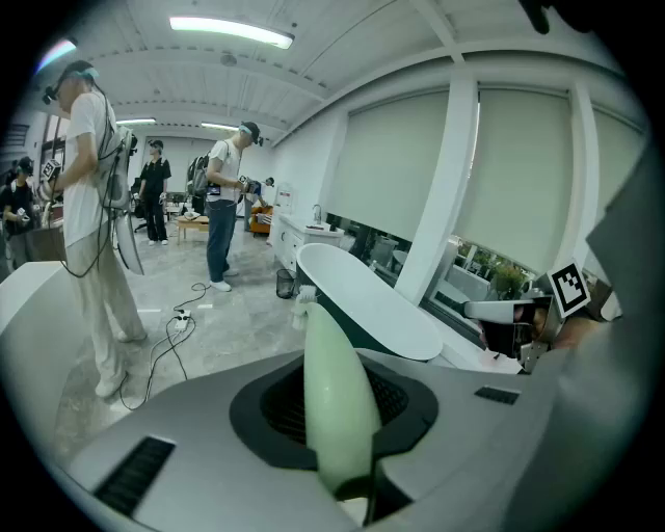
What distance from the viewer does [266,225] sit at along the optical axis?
3.442 m

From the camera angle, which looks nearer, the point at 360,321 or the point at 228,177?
the point at 360,321

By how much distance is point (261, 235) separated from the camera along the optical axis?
147.33 inches

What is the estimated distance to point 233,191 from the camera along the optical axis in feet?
4.001

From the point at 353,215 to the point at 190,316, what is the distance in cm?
203.2

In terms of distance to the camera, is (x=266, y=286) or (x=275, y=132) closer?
(x=266, y=286)

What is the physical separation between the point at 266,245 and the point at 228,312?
210.4 centimetres

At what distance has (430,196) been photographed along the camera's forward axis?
1.036 m

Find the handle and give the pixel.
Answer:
[336, 400]

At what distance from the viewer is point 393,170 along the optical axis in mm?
1428

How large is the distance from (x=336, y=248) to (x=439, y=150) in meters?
1.363

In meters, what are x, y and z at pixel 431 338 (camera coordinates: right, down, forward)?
(0.638, 0.469, 0.871)

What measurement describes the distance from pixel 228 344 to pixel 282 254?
139.5 cm

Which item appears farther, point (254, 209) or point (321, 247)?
point (254, 209)

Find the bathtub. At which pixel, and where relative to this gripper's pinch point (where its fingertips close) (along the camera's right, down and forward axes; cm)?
(364, 302), offset (28.6, 29.9, 135.4)

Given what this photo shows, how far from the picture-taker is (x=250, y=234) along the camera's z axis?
3622 millimetres

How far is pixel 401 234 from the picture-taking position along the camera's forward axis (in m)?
1.409

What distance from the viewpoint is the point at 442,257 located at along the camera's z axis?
3.995 ft

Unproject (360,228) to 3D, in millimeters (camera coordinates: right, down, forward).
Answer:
(339, -488, 1956)
